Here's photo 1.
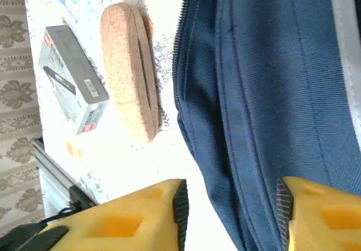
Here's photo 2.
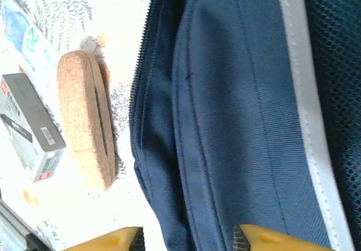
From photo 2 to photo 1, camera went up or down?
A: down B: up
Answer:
A
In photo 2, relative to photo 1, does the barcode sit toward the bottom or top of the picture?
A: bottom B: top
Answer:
A
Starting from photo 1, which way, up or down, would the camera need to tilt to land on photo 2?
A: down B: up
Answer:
B
